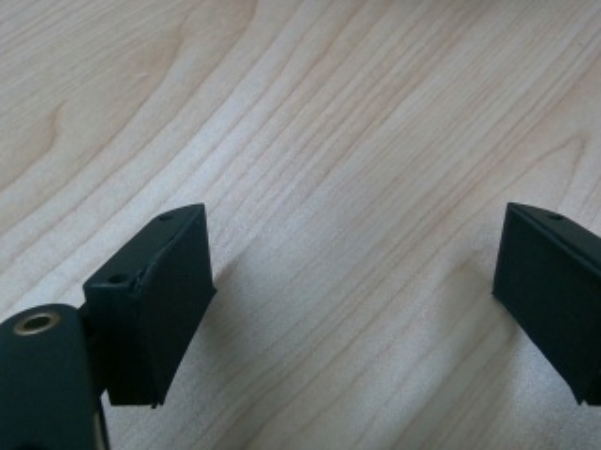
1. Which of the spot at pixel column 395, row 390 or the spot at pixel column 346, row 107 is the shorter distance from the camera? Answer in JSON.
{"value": "spot at pixel column 395, row 390"}
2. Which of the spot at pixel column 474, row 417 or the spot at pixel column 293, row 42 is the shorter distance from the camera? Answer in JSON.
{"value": "spot at pixel column 474, row 417"}
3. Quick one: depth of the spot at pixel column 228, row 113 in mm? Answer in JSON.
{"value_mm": 134}
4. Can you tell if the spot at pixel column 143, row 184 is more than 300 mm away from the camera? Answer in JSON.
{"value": false}
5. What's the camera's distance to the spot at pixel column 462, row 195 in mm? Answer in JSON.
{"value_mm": 116}
